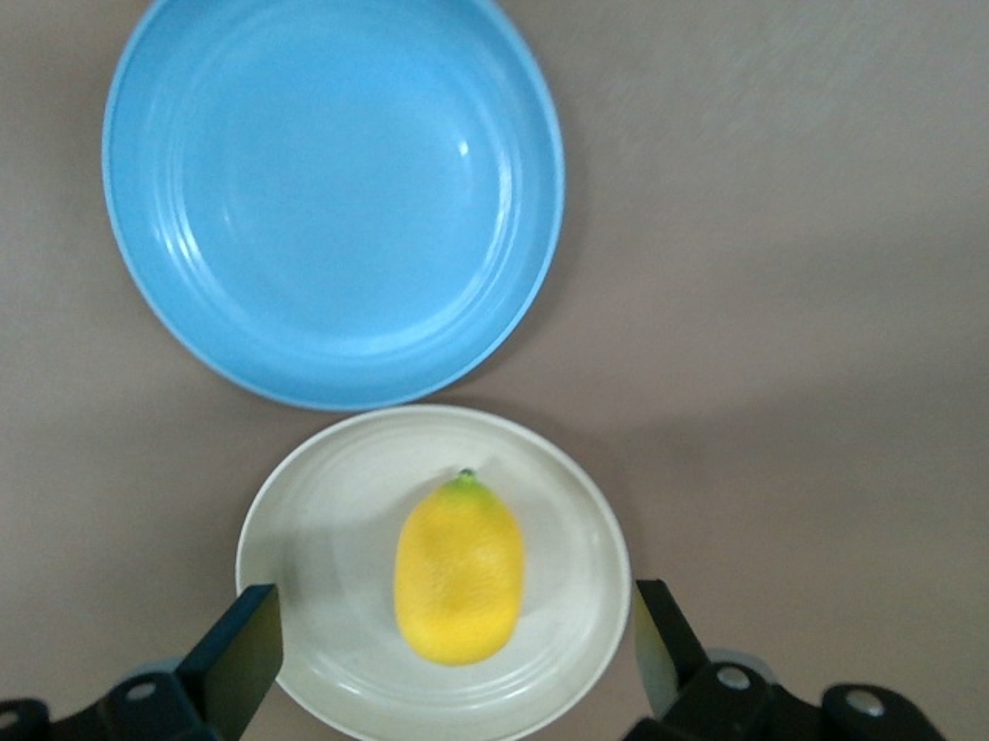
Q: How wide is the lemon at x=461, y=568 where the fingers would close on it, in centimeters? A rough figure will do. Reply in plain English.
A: Side to side, the width of the lemon at x=461, y=568 is about 6 centimeters.
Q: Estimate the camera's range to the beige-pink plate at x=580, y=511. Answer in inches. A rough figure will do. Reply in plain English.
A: From the lens, the beige-pink plate at x=580, y=511 is about 11 inches away.
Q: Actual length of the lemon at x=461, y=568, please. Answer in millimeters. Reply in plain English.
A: The overall length of the lemon at x=461, y=568 works out to 81 millimeters.
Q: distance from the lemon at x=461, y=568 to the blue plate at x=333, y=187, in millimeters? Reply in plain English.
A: The distance from the lemon at x=461, y=568 to the blue plate at x=333, y=187 is 176 millimeters.
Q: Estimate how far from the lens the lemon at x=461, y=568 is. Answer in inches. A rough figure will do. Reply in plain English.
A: The lemon at x=461, y=568 lies at roughly 10 inches from the camera.
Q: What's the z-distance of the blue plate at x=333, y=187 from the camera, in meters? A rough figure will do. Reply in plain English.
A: Relative to the camera, the blue plate at x=333, y=187 sits at a depth of 0.27 meters.
